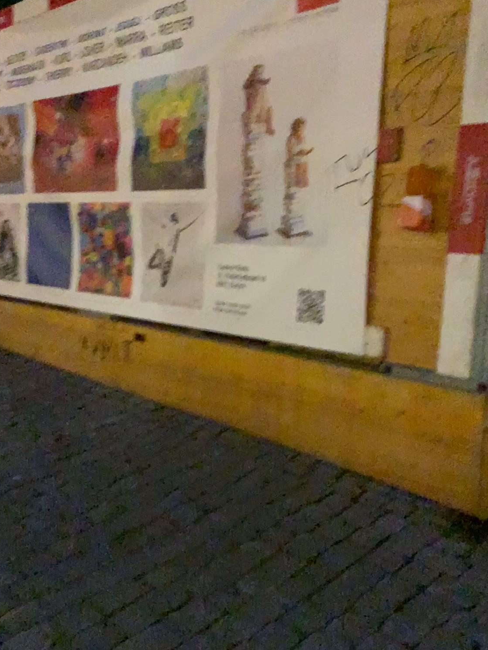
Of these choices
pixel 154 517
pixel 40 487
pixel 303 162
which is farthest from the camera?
pixel 303 162

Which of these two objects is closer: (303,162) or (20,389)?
(303,162)

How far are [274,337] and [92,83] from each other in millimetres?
2213

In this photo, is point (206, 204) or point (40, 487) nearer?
point (40, 487)

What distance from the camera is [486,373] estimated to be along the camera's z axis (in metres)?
2.71

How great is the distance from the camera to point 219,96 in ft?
12.0

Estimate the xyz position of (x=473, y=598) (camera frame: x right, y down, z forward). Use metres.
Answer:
(0.74, 0.88, 2.22)

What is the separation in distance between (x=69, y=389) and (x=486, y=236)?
110 inches

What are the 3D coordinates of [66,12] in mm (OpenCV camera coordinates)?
(-1201, -2114, 4687)

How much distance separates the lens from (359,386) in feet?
10.1

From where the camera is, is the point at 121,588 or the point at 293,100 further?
the point at 293,100

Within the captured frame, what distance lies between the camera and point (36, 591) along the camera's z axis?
2200 mm

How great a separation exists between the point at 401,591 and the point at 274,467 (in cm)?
104

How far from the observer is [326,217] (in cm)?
322

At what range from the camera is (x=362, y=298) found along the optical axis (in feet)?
10.3

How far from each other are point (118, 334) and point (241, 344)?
106cm

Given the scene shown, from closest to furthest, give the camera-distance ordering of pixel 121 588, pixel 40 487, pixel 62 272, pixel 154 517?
pixel 121 588
pixel 154 517
pixel 40 487
pixel 62 272

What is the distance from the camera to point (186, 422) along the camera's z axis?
377 cm

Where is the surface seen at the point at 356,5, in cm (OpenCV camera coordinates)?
(49, -140, 303)

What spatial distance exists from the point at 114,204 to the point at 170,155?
1.99ft

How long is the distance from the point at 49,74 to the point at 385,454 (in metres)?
3.58

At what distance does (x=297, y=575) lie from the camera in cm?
233

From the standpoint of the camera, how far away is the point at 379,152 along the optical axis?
3004 millimetres
